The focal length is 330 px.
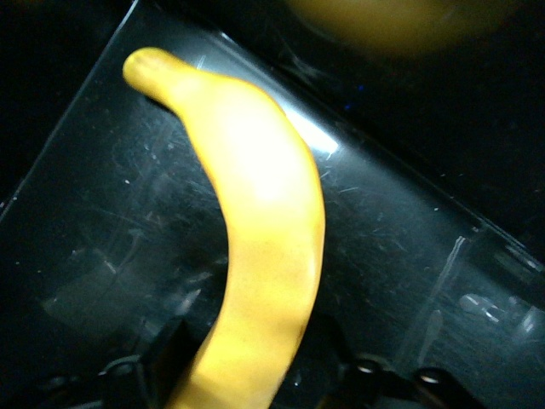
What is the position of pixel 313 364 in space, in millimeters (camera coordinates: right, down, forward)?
(18, 71, 149)

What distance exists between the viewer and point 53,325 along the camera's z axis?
15.0 cm

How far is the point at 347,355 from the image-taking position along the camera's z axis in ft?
0.396

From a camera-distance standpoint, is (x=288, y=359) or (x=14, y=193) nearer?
(x=288, y=359)

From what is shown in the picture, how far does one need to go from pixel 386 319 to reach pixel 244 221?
8.3 cm

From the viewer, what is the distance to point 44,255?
0.147 m

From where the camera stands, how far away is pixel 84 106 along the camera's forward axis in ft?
0.458

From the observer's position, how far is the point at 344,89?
0.117 metres

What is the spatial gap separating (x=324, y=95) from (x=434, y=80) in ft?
0.166

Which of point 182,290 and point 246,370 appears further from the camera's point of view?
point 182,290

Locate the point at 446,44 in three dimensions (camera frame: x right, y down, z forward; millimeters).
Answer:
(38, -37, 73)

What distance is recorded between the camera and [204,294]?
0.147m

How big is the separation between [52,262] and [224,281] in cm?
7.8

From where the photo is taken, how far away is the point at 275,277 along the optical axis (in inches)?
4.47

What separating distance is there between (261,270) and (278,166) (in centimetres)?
3.6

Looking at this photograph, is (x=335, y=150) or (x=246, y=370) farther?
(x=335, y=150)

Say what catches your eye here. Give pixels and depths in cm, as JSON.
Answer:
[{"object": "glossy tray floor", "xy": [102, 221], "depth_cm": 14.5}, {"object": "banana", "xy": [264, 221], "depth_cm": 11.2}]

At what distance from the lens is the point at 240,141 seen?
112 millimetres
